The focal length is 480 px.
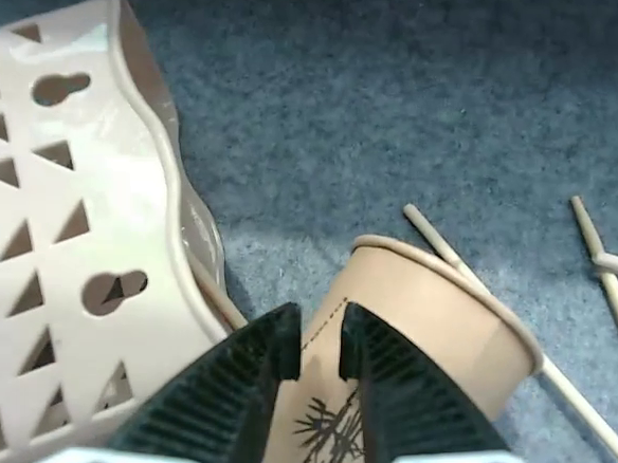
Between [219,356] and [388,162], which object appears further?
[388,162]

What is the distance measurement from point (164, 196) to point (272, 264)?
2.78 inches

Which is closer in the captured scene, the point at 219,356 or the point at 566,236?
the point at 219,356

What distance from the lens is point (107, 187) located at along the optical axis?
15.1 centimetres

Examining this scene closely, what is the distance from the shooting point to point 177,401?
0.301 ft

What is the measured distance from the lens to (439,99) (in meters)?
0.237

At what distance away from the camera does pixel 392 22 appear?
0.827ft

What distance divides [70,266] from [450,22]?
0.218 meters

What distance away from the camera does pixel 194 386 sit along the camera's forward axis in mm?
96

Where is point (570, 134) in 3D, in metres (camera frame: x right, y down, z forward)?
(0.129, -0.048, 0.230)

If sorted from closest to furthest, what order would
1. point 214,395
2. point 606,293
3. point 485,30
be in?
point 214,395 → point 606,293 → point 485,30

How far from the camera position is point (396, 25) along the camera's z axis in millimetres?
251

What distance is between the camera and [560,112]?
23.4 centimetres

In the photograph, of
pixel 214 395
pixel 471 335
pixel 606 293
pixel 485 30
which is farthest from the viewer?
pixel 485 30

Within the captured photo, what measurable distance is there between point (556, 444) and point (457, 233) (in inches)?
3.66

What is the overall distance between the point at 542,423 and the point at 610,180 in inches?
4.65

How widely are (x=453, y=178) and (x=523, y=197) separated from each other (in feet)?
0.109

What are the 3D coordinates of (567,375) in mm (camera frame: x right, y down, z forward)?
(106, 59, 193)

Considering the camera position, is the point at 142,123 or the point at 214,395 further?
the point at 142,123

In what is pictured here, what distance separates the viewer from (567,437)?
0.186 meters

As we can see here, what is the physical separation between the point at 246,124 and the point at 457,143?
103 millimetres

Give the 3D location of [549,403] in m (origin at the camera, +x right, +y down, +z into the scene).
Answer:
(0.097, 0.069, 0.190)

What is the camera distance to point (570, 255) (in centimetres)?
21.0
